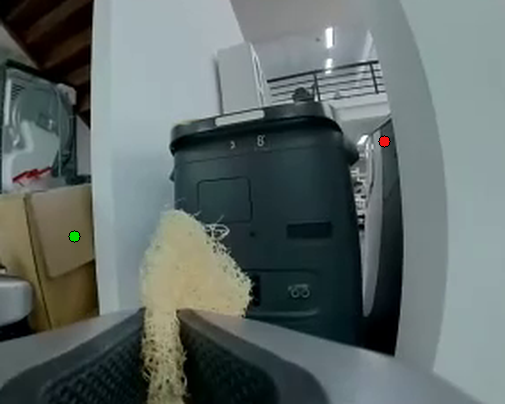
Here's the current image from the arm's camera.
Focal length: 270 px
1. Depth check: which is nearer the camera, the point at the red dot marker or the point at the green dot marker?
the point at the green dot marker
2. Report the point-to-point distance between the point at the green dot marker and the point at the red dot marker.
44.3 inches
